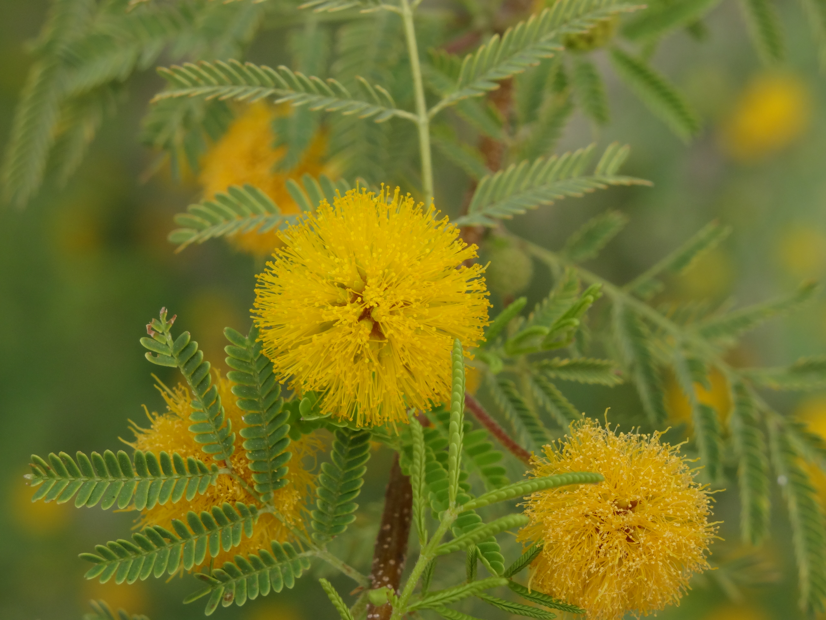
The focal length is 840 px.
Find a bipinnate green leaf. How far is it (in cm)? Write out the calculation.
Position in the image: (277, 89)
Endpoints: (158, 72), (413, 116)
Apparent span = sqrt((413 - 158)**2 + (116 - 72)**2) = 259 px
Real span ~ 1.6 cm
Distance from the camera = focal length * real span / apparent span = 840 * 1.6 / 259 = 5.2 cm
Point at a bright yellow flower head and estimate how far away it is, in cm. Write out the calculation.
Position in the image: (370, 306)
Endpoints: (324, 412), (420, 203)
Apparent span = sqrt((420 - 324)**2 + (412 - 203)**2) = 230 px
Real span ~ 1.2 cm
Distance from the camera = focal length * real span / apparent span = 840 * 1.2 / 230 = 4.4 cm
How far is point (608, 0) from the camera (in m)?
0.052
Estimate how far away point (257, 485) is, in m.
0.045
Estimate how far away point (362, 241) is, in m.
0.044
